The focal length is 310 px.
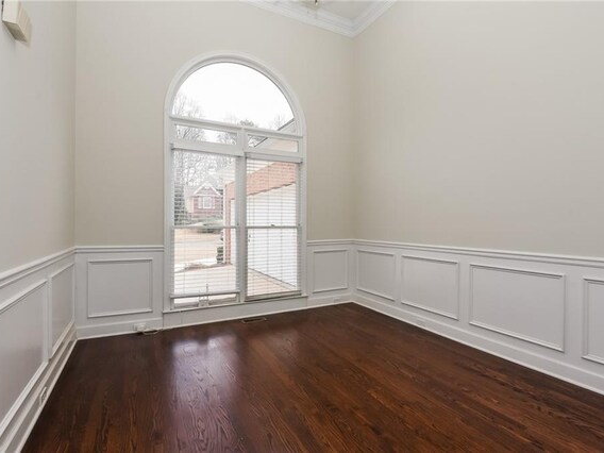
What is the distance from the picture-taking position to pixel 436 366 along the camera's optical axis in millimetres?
2466

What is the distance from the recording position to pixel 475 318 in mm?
2833

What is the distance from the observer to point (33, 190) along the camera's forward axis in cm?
181

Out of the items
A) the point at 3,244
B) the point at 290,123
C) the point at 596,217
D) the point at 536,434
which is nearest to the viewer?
the point at 3,244

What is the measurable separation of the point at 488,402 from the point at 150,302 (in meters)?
2.99

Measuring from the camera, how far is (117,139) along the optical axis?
3.05 m

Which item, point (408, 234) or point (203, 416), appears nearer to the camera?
point (203, 416)

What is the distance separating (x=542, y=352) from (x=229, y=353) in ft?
8.06

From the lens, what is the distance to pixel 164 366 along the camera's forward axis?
2.43 m

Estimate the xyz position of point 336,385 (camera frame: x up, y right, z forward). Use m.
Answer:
(-1.10, 0.24, 2.16)

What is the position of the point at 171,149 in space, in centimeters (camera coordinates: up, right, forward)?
(81, -137, 328)

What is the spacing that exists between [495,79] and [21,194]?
3.45 meters

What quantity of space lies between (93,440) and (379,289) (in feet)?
10.2

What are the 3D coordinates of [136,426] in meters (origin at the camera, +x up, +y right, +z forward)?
(-1.10, -0.91, 1.71)

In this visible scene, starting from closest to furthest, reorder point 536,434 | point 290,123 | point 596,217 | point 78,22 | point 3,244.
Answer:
1. point 3,244
2. point 536,434
3. point 596,217
4. point 78,22
5. point 290,123

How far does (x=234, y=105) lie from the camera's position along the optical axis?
367cm

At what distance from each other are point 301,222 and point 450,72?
2260mm

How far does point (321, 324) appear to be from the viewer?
343 cm

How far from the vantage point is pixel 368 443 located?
1595 mm

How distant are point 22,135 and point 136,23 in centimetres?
216

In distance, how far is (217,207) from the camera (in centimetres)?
350

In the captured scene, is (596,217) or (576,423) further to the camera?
(596,217)
